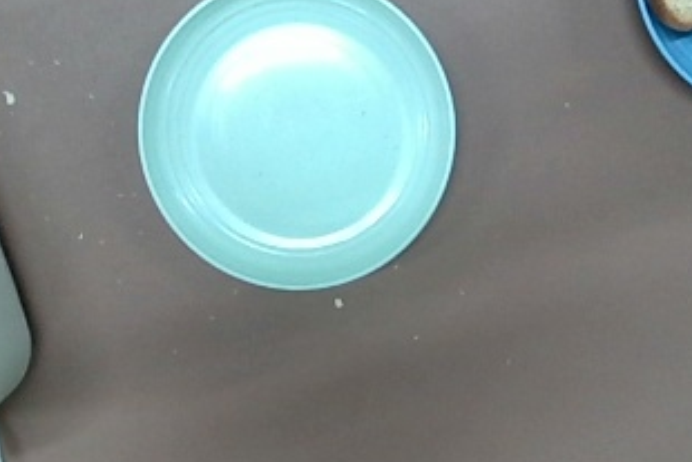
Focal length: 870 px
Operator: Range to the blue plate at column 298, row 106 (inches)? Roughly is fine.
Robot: 22
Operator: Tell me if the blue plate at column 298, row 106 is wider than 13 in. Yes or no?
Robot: no
